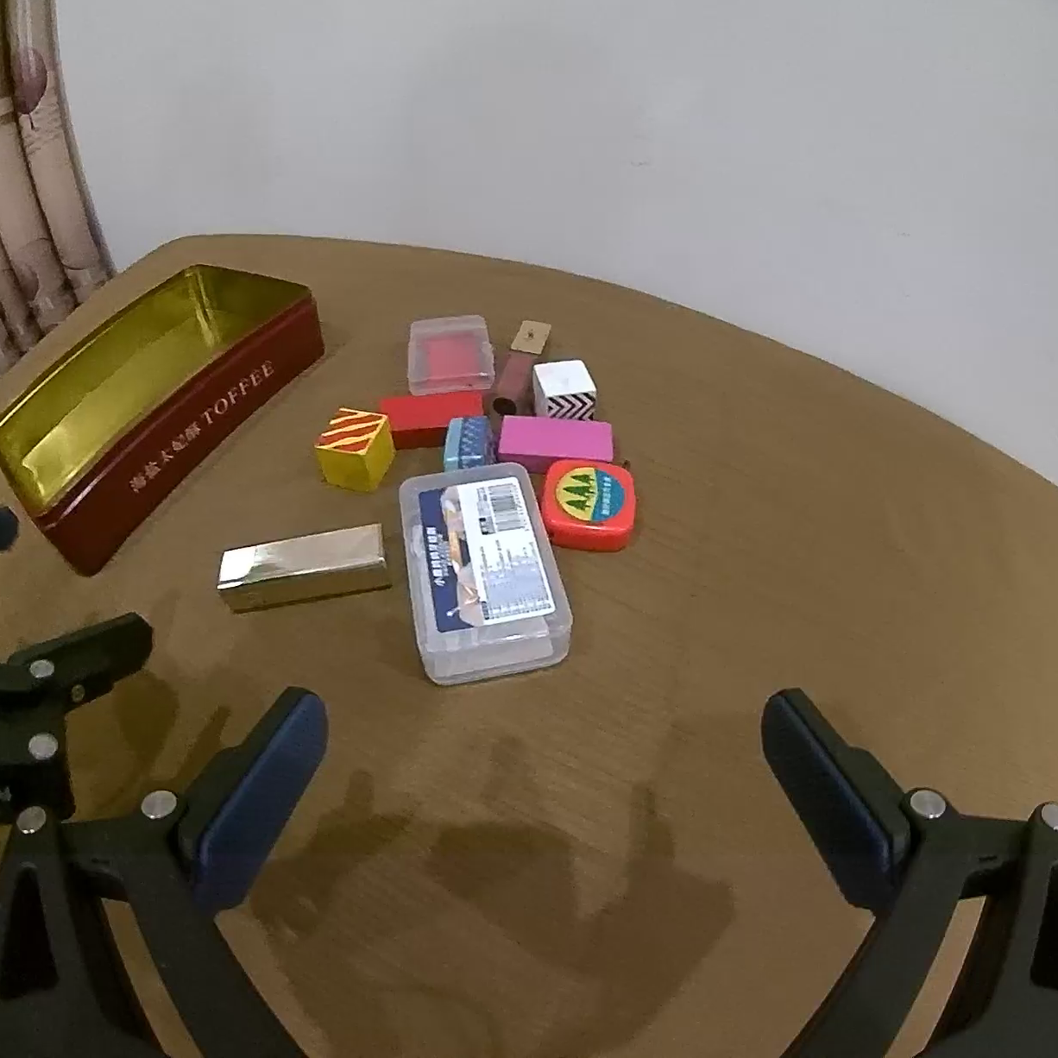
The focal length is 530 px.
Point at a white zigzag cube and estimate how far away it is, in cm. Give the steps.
Location: (565, 388)
Edges: (533, 390), (596, 390)
Apparent size = 596 - 533 = 63 px
Physical size: about 3.5 cm
Distance = focal length * physical size / apparent size = 530 * 3.5 / 63 = 29.4 cm
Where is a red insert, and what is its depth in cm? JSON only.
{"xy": [449, 354], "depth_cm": 31.9}
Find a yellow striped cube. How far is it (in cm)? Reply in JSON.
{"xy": [355, 449], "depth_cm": 25.2}
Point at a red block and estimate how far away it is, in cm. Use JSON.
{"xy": [431, 414], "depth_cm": 29.0}
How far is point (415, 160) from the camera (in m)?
0.409
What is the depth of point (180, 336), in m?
0.377
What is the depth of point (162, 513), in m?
0.258
